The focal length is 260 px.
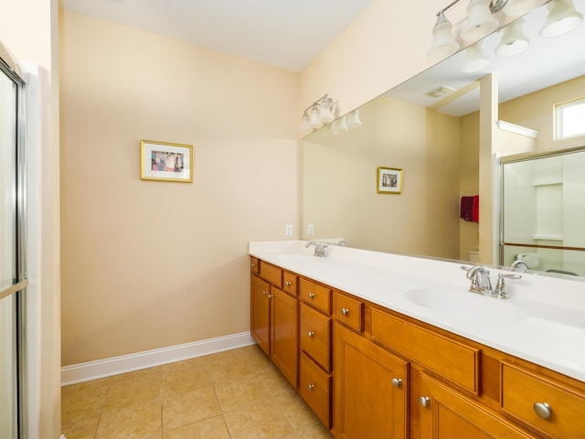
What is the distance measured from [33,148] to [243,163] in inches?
57.3

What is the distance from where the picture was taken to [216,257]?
2336 mm

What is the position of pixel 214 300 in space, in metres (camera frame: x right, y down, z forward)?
(-0.69, 0.72, 2.33)

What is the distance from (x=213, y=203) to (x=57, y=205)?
110 centimetres

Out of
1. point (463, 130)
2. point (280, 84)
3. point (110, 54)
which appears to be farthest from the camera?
point (280, 84)

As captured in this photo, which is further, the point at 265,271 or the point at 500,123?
the point at 265,271

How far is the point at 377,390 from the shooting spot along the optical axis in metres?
1.03

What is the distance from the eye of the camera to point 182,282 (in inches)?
87.1

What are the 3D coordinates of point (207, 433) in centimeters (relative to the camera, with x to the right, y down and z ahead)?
(-46, 116, 144)

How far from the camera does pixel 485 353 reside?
0.70 metres

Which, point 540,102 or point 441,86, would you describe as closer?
point 540,102

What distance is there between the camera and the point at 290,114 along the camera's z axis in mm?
2654

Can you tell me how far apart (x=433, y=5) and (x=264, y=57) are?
1.49 m

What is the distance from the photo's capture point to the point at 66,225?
1.87 metres

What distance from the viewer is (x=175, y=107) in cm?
219

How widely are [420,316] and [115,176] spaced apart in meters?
2.19

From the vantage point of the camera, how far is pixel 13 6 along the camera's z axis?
115 centimetres

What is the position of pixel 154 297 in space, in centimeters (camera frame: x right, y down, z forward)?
(-111, 63, 212)

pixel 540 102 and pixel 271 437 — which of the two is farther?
pixel 271 437

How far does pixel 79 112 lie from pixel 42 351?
1.60 meters

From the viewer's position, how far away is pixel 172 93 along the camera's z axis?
218cm

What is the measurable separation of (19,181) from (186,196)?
43.8 inches

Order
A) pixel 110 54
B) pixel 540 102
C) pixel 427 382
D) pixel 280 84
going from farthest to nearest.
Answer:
1. pixel 280 84
2. pixel 110 54
3. pixel 540 102
4. pixel 427 382
